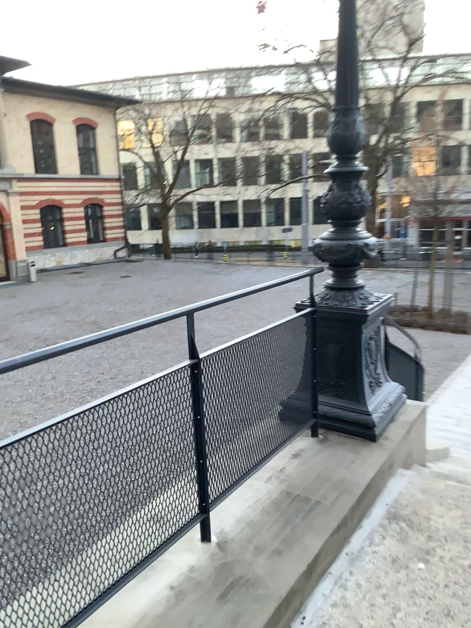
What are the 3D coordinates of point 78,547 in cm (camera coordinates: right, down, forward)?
(-49, 76, 163)

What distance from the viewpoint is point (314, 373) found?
3029 mm

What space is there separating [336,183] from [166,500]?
76.7 inches

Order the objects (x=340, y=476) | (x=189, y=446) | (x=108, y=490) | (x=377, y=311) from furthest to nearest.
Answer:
(x=377, y=311) > (x=340, y=476) > (x=189, y=446) > (x=108, y=490)

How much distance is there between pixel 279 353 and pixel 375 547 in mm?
992

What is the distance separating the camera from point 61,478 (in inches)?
61.1

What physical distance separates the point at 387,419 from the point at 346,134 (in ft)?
5.62

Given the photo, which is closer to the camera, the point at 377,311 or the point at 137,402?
the point at 137,402

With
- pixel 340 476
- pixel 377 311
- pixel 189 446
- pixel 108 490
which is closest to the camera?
pixel 108 490

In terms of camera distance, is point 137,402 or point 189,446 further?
point 189,446

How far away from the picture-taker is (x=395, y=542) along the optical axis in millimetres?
2365

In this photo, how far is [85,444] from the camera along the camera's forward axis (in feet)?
5.32

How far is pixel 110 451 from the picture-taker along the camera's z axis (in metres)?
1.71

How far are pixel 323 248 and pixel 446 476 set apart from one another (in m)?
1.48

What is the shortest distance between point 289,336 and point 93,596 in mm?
1490

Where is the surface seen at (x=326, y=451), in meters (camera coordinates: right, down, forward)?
(0.51, 0.81, 2.90)

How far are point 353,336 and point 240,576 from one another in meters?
1.57

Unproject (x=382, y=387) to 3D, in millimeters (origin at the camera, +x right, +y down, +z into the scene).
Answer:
(962, 523, 3365)

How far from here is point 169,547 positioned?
6.98 feet

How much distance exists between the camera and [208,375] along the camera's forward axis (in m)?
2.16

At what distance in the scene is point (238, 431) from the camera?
7.83 ft

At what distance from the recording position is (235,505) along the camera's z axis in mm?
2420
